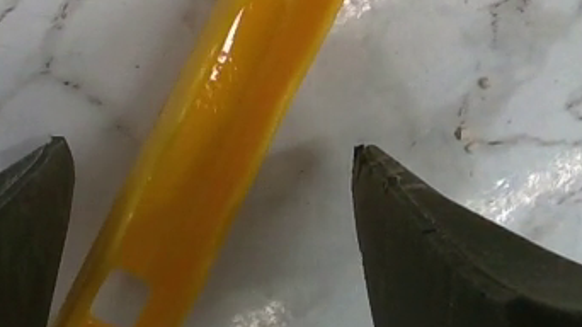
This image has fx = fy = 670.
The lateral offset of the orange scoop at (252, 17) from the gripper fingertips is 0.9 cm right.
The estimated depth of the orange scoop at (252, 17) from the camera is 14.0 cm.
